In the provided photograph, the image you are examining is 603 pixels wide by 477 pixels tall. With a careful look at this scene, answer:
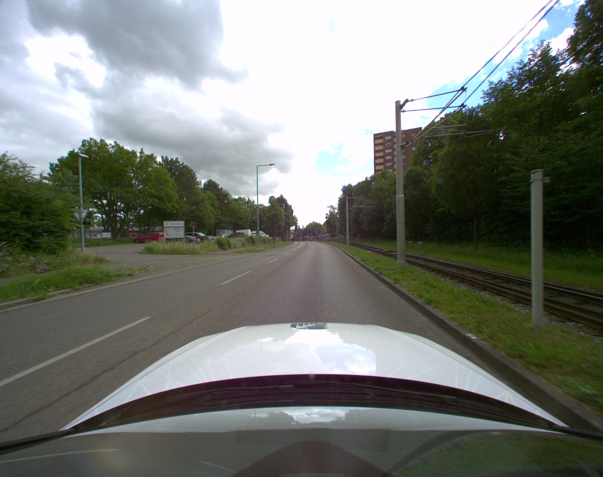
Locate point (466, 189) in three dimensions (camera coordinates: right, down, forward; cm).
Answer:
(1298, -377, 1826)

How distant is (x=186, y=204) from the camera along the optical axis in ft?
137

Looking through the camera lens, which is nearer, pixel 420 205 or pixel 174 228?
pixel 174 228

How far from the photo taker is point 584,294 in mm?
5531

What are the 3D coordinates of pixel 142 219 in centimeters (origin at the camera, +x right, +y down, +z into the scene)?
(-2635, -283, 3634)

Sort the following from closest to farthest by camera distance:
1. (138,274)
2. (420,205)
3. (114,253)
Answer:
(138,274) < (114,253) < (420,205)

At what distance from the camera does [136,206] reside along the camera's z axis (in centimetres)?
3829

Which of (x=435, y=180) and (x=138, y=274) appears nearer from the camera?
(x=138, y=274)

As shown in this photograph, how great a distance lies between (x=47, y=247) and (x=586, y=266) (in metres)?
22.7

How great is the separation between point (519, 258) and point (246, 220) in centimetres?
6669

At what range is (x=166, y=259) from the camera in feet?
54.6

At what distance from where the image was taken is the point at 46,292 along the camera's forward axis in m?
6.02

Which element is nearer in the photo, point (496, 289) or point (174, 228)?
point (496, 289)

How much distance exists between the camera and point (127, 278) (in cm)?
856

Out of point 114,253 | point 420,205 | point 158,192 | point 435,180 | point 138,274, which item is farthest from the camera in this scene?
point 158,192

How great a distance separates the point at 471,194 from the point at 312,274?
1496 centimetres

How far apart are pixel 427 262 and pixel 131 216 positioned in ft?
139

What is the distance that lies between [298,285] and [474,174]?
16157 mm

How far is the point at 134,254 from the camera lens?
2105 centimetres

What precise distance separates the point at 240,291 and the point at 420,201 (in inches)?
1038

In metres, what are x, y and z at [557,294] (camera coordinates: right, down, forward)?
(6.76, 1.52, 6.07)

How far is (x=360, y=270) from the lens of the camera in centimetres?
1010

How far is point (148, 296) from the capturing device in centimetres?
602
